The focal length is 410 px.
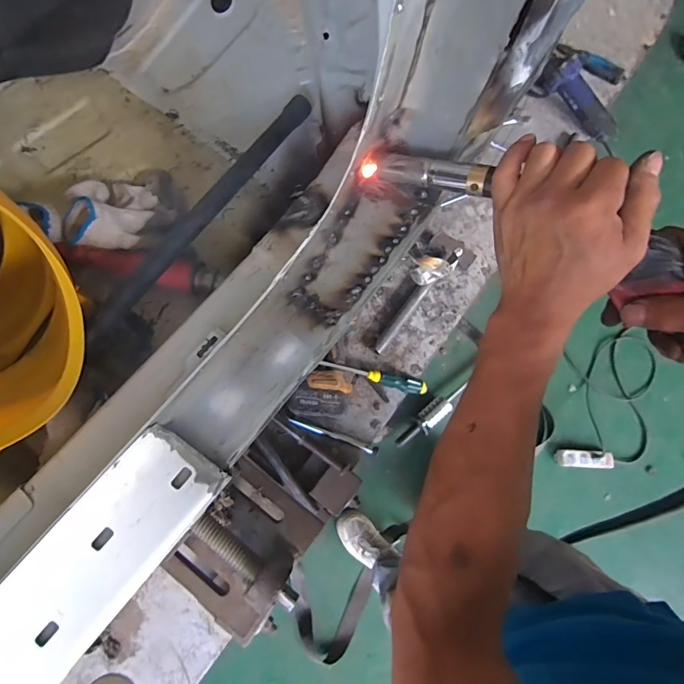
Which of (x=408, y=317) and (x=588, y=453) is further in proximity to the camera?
(x=588, y=453)

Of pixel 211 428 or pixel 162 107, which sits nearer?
pixel 211 428

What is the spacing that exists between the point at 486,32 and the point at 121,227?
40.3cm

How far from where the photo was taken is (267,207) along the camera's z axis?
548 mm

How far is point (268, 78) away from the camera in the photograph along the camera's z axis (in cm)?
55.9

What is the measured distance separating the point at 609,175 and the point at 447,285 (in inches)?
26.66

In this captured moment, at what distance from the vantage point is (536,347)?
0.974 ft

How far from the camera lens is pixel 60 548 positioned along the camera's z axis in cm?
33.1

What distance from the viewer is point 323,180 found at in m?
0.461

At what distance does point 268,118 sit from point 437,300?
0.535 meters

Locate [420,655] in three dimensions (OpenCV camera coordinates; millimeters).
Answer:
(48, 193, 253)

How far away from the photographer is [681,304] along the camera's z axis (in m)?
0.288

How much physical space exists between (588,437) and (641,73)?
1.774m

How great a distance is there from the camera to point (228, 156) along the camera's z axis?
1.853 feet

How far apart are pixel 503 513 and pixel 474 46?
32.3cm

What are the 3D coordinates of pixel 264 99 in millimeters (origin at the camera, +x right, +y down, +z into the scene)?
(-108, -338, 559)

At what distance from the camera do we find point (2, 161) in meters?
0.549

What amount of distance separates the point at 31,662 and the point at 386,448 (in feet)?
3.486

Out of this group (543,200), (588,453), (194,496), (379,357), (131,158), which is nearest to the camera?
(543,200)

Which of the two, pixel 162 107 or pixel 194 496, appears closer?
pixel 194 496

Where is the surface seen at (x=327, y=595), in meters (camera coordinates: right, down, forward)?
(-0.045, 0.782, 1.262)

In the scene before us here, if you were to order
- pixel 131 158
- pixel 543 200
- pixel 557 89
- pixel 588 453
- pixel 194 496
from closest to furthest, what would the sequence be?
pixel 543 200
pixel 194 496
pixel 131 158
pixel 557 89
pixel 588 453

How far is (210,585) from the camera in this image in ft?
1.782
